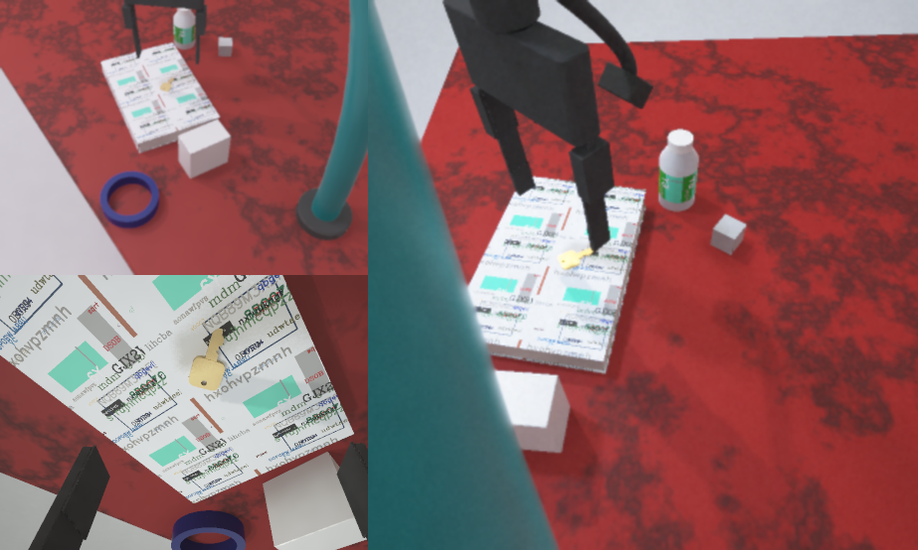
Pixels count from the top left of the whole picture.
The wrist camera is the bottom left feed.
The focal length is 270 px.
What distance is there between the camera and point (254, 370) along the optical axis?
7.09 inches

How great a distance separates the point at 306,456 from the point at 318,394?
0.10 m

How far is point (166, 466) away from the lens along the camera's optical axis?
24.3 cm

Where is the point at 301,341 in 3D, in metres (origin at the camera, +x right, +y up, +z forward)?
(0.074, 0.044, 0.166)

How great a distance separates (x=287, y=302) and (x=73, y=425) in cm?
20.5

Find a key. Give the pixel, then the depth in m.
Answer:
[209,366], 0.177 m

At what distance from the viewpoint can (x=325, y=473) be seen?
240mm

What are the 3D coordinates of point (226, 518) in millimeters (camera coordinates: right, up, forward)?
(54, -135, 323)

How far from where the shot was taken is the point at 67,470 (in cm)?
29.9

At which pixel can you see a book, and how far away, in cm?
(143, 329), 17.1 cm

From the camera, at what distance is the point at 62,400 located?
20.8 cm

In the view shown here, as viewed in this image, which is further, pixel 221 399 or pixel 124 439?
pixel 124 439

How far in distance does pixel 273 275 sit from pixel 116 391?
123 mm

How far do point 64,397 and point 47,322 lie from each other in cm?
5.3

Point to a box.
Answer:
(310,510)

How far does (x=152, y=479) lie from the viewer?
299 mm

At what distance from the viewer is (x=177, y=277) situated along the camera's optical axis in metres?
0.15

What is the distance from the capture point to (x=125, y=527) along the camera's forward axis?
2087mm

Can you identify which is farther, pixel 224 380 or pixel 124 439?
pixel 124 439
